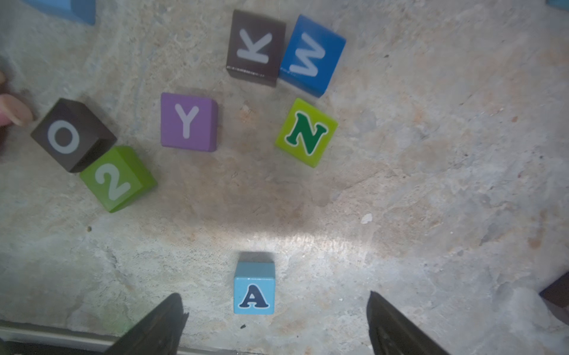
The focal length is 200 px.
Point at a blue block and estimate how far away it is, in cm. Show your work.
Position in the image: (315, 48)
Edges: (287, 46), (335, 66)
Size in pixels = √((335 - 287)² + (66 - 46)²) = 52 px
Actual size ≈ 2.9 cm
Depth = focal length · actual size / size in pixels = 200 · 2.9 / 52 = 11.2 cm
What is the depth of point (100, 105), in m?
0.126
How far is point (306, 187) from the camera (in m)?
0.140
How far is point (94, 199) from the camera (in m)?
0.138
